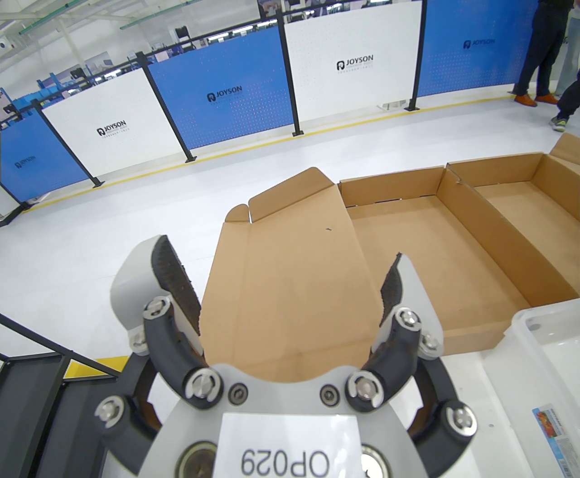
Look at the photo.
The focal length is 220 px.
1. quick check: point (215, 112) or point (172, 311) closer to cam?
Checking point (215, 112) against point (172, 311), the one with less depth is point (172, 311).
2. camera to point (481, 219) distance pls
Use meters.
Point (481, 219) lies at roughly 0.34 metres from the camera.
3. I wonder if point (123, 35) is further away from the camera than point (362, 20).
Yes
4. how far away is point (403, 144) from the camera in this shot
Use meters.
The z-distance from the camera to point (403, 144) is 1.98 metres.
